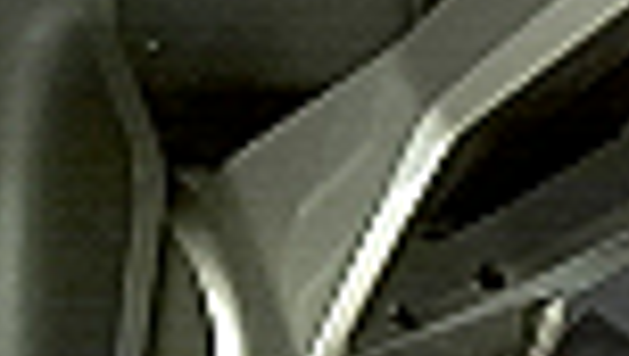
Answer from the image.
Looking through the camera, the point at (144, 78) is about 0.310 meters away.
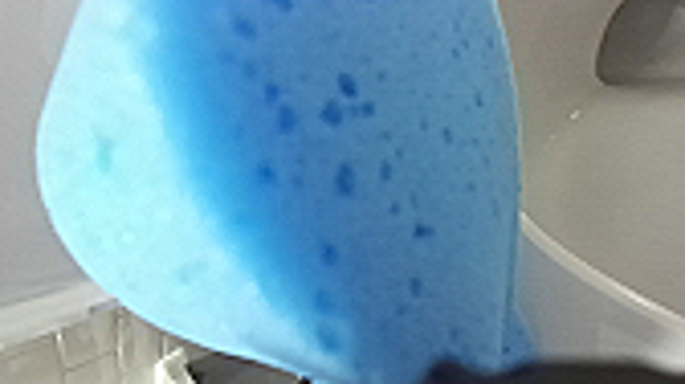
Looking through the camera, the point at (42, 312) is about 0.511 meters away.
